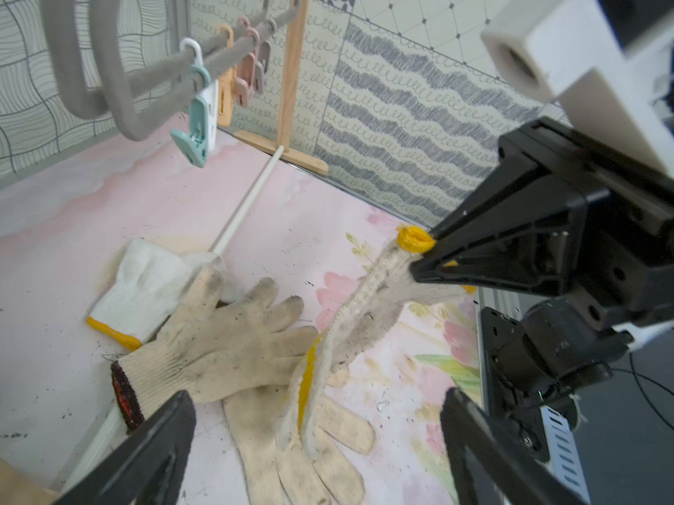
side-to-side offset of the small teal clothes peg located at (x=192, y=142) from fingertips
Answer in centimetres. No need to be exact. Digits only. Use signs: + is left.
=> 9
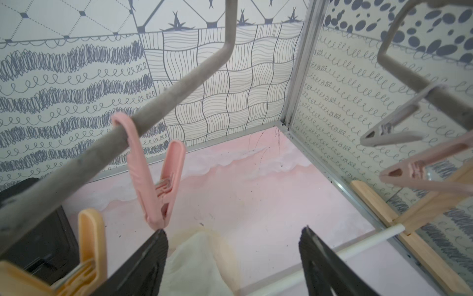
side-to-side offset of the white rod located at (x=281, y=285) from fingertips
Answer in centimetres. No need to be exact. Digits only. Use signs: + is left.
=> -8
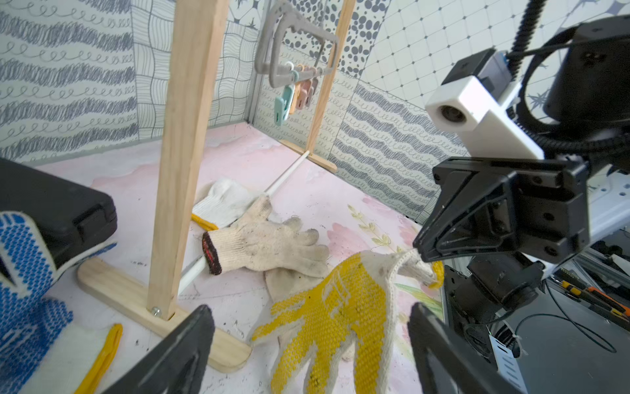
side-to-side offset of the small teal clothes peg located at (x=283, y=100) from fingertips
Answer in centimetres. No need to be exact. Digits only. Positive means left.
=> 4
